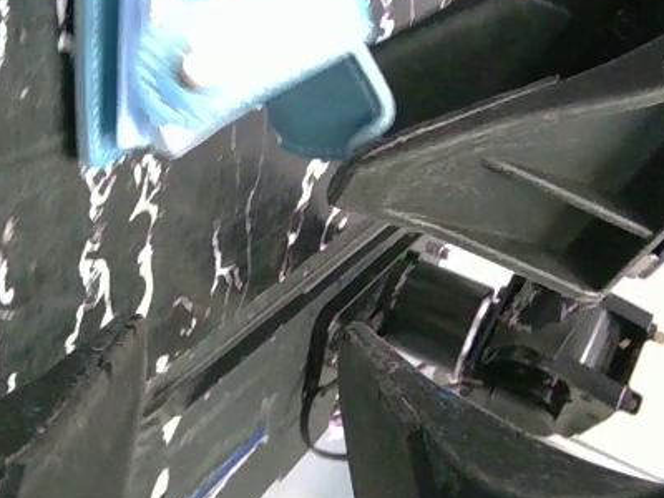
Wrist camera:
<question>What's the z-distance of the spot at pixel (288, 351) from the camera, in cm? Just the number.</question>
<answer>37.7</answer>
<question>Let me check the distance from the spot at pixel (566, 183) to the spot at pixel (458, 37). Give it in cm. Just the number.</question>
<answer>4.8</answer>
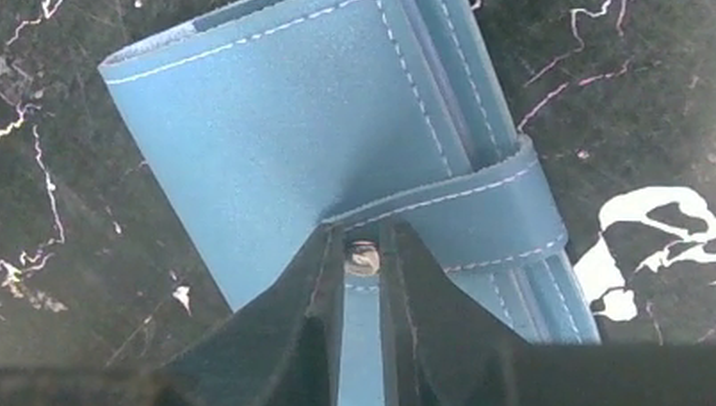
<question>What's the z-distance of the spot at pixel (95, 40) from the camera, in cm? Just the number.</question>
<answer>17.6</answer>
<question>Let me check the distance from the spot at pixel (195, 335) to the spot at pixel (421, 63). Give it in cm. Just the number.</question>
<answer>11.5</answer>
